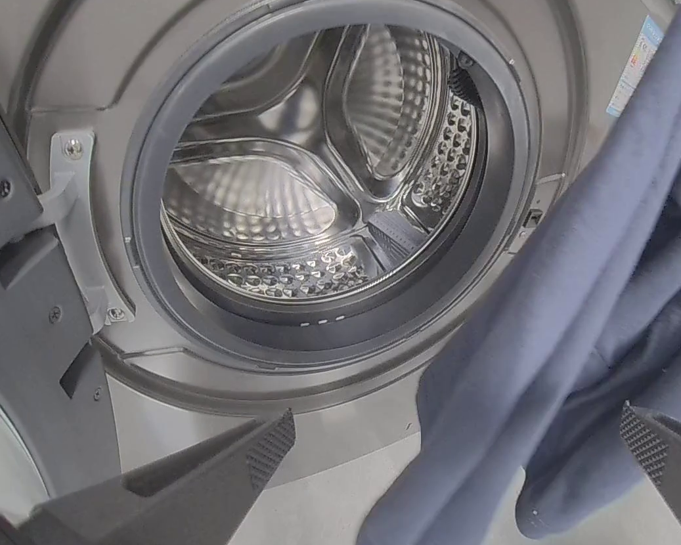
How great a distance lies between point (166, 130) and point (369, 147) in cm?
40.5

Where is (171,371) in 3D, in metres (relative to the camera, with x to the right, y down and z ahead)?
(-0.142, 0.081, 0.279)

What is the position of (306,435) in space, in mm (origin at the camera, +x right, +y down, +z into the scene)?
(-50, 202, 422)

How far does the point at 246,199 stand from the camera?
526 millimetres

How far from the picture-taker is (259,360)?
0.305 meters

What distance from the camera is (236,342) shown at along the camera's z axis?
0.287 metres

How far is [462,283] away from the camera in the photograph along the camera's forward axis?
349 mm

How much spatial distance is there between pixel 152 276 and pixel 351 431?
13.90 inches

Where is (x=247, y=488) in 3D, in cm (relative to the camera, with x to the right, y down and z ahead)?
(-2.8, 5.7, 8.7)

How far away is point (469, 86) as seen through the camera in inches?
10.04

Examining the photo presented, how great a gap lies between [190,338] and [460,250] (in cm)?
27.2

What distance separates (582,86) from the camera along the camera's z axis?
0.223 meters

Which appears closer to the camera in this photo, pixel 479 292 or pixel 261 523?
pixel 479 292

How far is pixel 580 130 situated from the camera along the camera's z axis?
258 millimetres

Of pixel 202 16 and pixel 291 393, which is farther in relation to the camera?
pixel 291 393

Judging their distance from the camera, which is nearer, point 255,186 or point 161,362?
point 161,362

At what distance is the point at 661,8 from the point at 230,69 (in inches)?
15.34

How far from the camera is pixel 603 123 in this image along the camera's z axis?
0.256 m

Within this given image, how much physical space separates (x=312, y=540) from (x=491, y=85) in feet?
2.002

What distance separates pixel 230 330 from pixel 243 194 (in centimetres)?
28.9

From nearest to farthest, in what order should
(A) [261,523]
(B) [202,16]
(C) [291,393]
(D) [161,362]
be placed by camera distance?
1. (B) [202,16]
2. (D) [161,362]
3. (C) [291,393]
4. (A) [261,523]

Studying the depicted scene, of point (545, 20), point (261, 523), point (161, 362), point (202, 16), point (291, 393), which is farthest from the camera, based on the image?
point (261, 523)

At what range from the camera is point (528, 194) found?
0.299m
